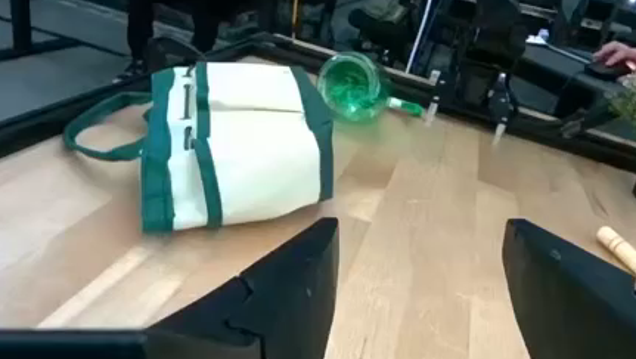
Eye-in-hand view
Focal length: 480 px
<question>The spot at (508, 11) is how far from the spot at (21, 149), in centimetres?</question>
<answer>49.0 cm</answer>
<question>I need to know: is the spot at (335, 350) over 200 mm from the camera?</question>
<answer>Yes</answer>
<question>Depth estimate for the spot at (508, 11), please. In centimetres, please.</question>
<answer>50.3 cm</answer>
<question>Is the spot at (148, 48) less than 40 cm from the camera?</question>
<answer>No</answer>
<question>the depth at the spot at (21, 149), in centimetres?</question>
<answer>42.5 cm</answer>
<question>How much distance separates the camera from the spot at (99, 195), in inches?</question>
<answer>15.4 in</answer>
